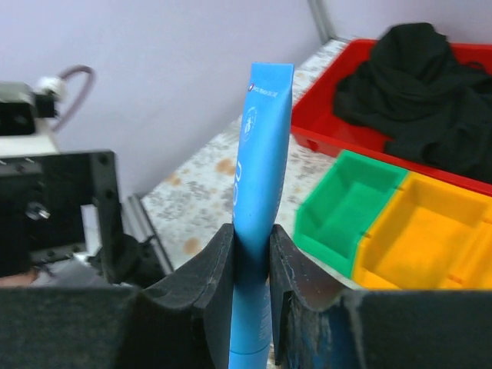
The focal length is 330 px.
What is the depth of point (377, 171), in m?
0.54
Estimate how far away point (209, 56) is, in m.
0.84
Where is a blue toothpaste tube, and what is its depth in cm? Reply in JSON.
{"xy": [261, 161], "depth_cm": 11.6}
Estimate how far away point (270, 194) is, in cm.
12.1
